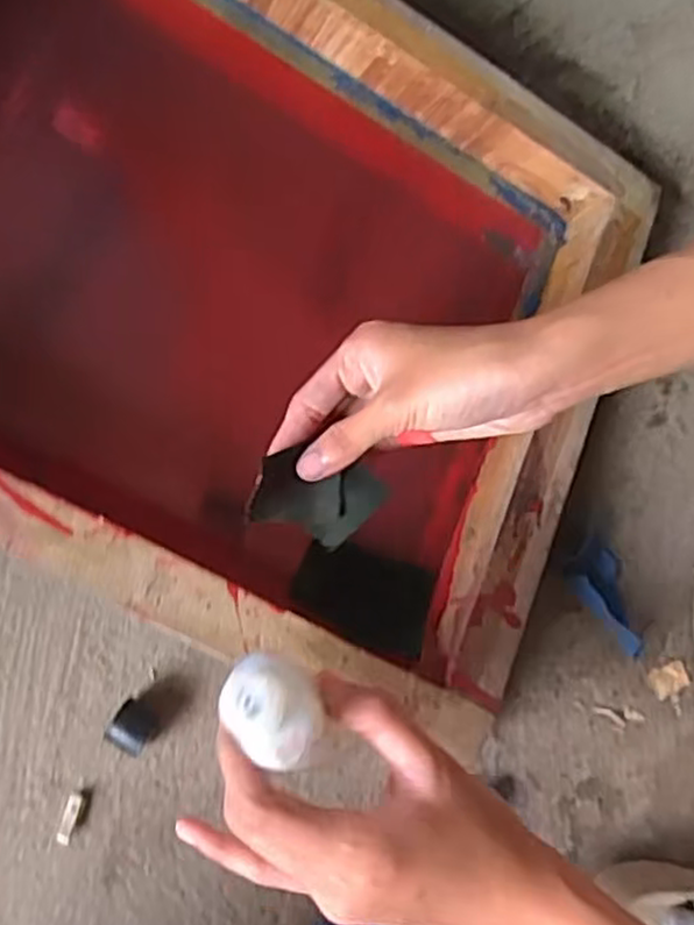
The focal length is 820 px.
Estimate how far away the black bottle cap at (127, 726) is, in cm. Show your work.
Opposite edges: (144, 697), (111, 745)
True span ≈ 3.0 cm
Apparent span = √((144 − 111)² + (745 − 697)²) = 58 px
Distance = focal length × true span ÷ apparent span = 820 × 3.0 ÷ 58 = 42.4 cm
